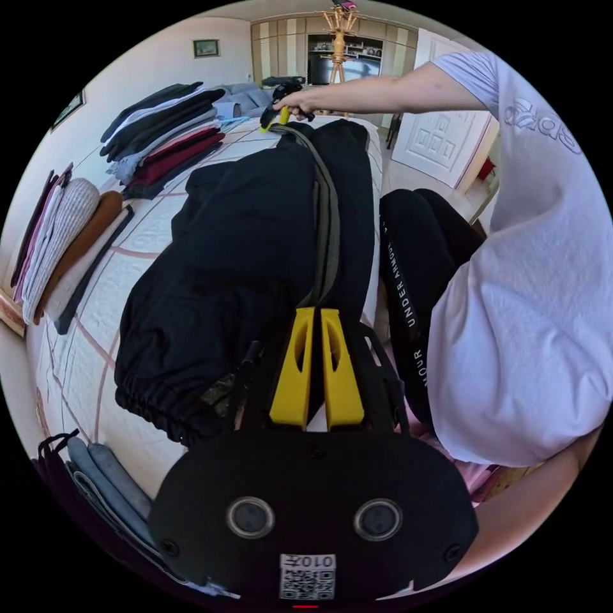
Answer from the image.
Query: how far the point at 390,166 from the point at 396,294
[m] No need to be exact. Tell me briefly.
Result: Straight line: 2.60m.
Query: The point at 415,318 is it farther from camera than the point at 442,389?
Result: yes
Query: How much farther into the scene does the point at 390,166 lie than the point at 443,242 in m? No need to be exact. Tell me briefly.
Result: Roughly 1.46m.
